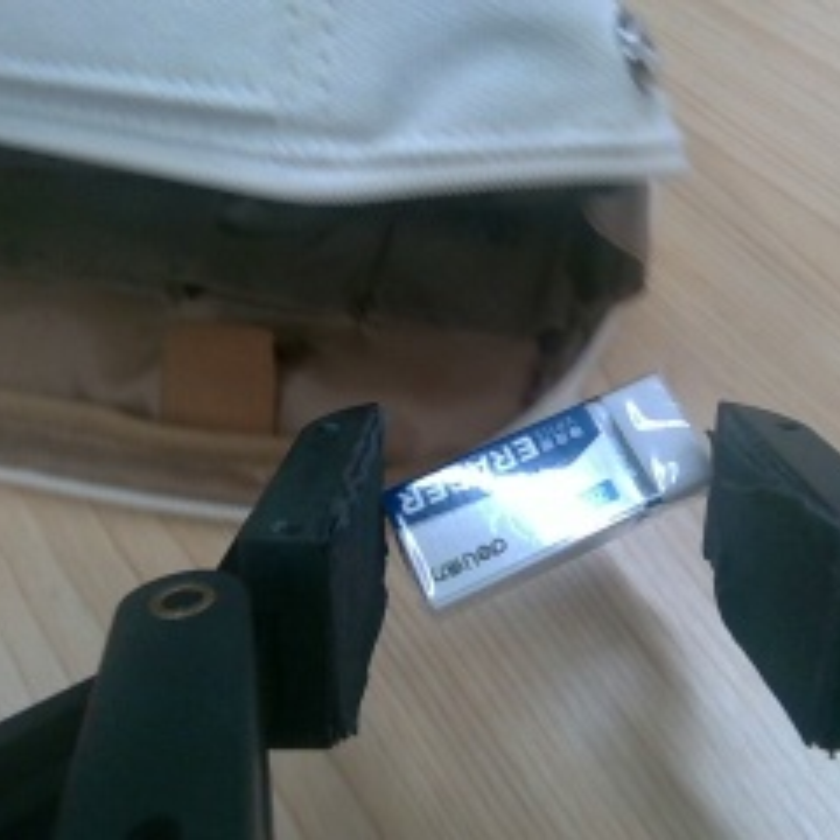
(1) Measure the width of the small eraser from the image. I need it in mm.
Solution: Approx. 15 mm
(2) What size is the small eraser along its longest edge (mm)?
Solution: Approx. 38 mm
